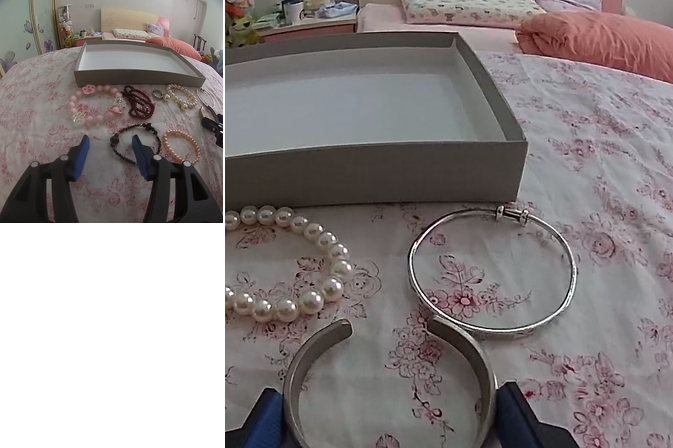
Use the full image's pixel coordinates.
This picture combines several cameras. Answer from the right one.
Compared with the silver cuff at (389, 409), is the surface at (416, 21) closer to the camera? no
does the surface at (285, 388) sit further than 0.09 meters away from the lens yes
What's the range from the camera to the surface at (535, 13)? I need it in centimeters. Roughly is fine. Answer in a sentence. The camera is separated from the surface at (535, 13) by 161 centimeters.
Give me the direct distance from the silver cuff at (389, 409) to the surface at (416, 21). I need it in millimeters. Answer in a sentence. The actual distance between the silver cuff at (389, 409) and the surface at (416, 21) is close to 1739 millimeters.
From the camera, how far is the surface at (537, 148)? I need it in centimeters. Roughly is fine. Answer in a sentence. The distance between the lens and the surface at (537, 148) is 24 centimeters.
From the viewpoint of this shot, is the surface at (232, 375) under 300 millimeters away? yes
